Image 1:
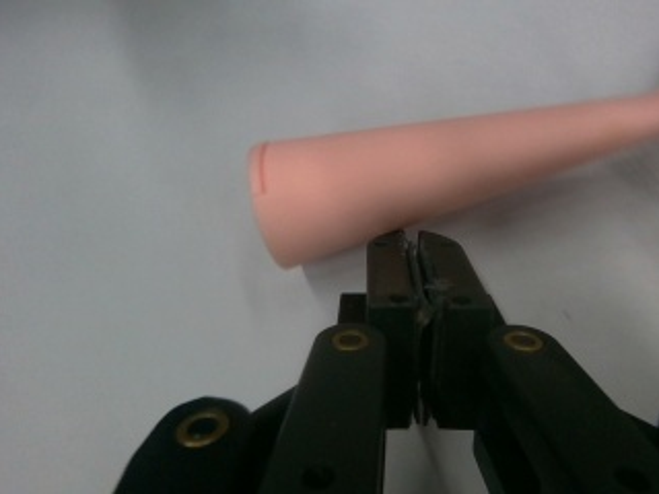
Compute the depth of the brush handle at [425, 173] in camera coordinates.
Roughly 8.8 cm
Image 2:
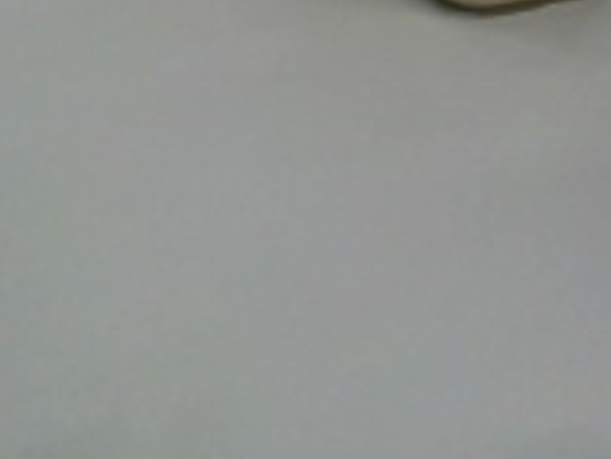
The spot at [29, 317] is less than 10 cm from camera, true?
No
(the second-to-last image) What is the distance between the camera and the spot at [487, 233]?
Roughly 11.5 cm
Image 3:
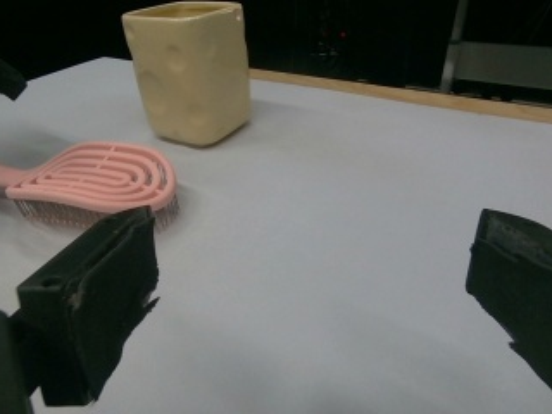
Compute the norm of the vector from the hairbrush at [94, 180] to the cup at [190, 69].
Roughly 11.7 cm
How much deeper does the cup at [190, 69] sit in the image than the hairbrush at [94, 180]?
Roughly 4.8 cm
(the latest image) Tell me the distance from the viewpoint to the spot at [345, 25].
Roughly 180.9 cm
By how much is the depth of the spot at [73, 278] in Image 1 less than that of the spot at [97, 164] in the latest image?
13.6 cm
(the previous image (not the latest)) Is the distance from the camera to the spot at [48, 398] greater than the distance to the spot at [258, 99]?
No
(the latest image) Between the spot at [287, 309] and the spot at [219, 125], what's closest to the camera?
The spot at [287, 309]
